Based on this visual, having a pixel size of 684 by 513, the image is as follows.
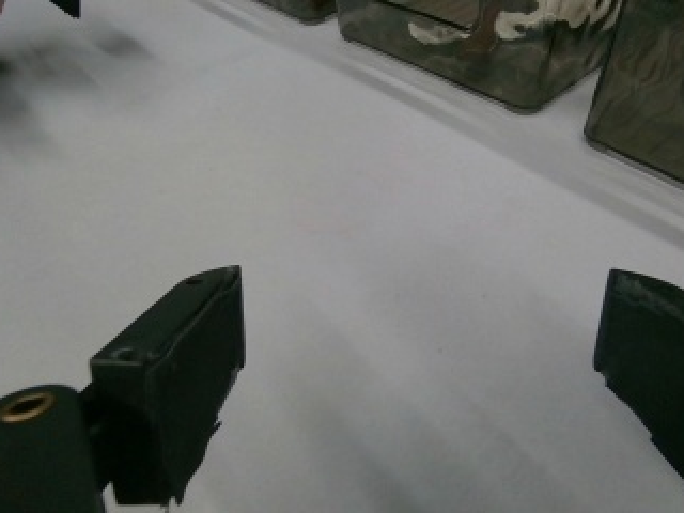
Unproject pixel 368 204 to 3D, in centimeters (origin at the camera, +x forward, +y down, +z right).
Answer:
(19.3, -2.2, 1.1)

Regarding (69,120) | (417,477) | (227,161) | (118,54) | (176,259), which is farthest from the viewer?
(118,54)

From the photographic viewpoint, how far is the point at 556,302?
0.15 meters

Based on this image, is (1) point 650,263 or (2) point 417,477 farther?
(1) point 650,263

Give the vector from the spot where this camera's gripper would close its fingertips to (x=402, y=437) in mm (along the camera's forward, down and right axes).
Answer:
(16, 43, 0)

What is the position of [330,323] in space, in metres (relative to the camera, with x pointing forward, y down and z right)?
(0.156, 0.023, -0.004)

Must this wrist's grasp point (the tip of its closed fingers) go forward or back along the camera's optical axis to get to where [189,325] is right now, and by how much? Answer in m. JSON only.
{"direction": "back", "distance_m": 0.038}

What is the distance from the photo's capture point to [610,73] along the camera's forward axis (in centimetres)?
17.3

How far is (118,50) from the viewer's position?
1.099ft

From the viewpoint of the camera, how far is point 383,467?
12.3 centimetres

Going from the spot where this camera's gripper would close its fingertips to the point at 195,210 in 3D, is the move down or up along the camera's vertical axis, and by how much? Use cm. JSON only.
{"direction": "up", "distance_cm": 2.7}

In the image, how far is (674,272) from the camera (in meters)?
0.15

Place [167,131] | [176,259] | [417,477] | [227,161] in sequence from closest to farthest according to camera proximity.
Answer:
[417,477], [176,259], [227,161], [167,131]

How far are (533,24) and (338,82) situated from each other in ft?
0.36

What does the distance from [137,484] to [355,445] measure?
0.07 meters

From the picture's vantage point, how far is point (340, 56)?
285mm

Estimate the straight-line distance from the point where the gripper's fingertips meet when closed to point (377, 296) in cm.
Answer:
5.0

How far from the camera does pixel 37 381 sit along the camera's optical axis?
0.517 feet

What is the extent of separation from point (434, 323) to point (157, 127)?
0.19 meters

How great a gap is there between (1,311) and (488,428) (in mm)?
180

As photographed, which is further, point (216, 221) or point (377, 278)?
point (216, 221)

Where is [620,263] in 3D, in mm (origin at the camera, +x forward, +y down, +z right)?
(155, 3, 97)

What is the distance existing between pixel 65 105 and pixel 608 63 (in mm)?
294

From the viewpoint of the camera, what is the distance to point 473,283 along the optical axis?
0.519 feet

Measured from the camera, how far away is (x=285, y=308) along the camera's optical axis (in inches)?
6.42

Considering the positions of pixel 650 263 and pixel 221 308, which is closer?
pixel 221 308

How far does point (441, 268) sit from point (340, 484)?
0.08m
